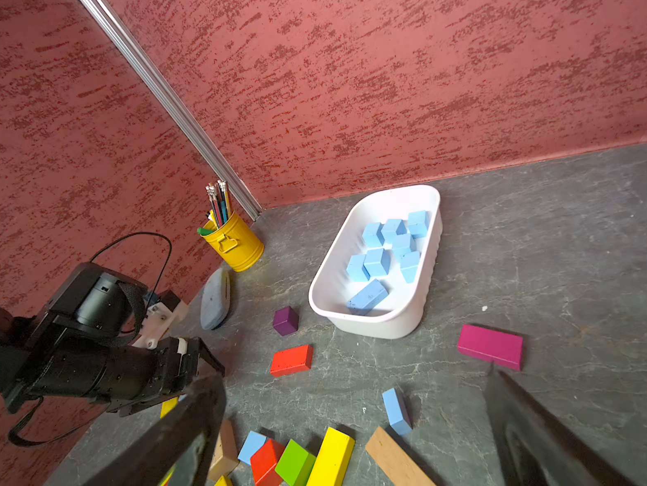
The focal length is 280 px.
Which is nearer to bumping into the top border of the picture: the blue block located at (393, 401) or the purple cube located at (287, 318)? The purple cube.
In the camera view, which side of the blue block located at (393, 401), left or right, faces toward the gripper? Left.
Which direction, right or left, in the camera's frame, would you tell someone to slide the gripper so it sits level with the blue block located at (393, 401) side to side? Right.
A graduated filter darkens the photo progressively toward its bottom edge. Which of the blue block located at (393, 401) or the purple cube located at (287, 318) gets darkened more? The blue block.
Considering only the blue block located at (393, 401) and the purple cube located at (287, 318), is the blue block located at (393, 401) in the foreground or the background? The foreground.
